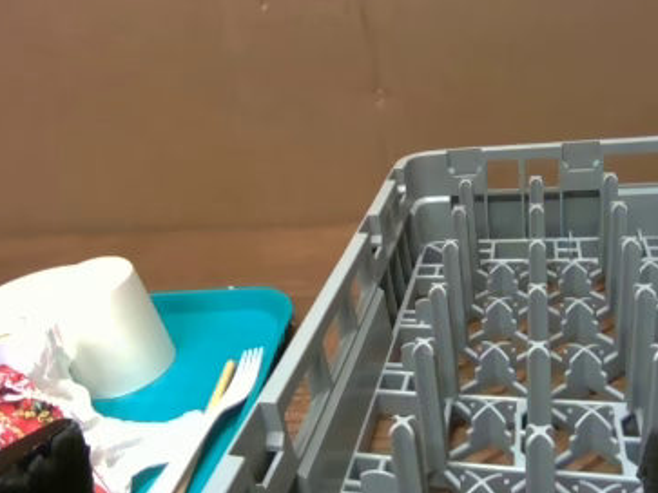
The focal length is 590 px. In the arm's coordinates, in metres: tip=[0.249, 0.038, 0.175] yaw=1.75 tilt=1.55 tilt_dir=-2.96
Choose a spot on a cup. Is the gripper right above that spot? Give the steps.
Cup: pixel (80, 330)
Spot straight below the gripper: below the picture
Gap right in the picture ~ -0.218 m
Gap up in the picture ~ 0.264 m
Picture right, in the arm's axes = (cos(yaw), sin(yaw)) = (cos(1.75), sin(1.75)) = (-0.178, 0.984)
Picture up, in the arm's axes = (-sin(yaw), cos(yaw)) = (-0.984, -0.178)
Move = gap right * picture right + gap up * picture up = -0.218 * (-0.178, 0.984) + 0.264 * (-0.984, -0.178) = (-0.221, -0.262) m
Target = tip + move = (0.249, 0.038) + (-0.221, -0.262) = (0.028, -0.224) m
Length of the move = sqrt((-0.221)**2 + (-0.262)**2) = 0.343 m
Lined up (within 0.02 m)? 0.343 >= 0.02, so no
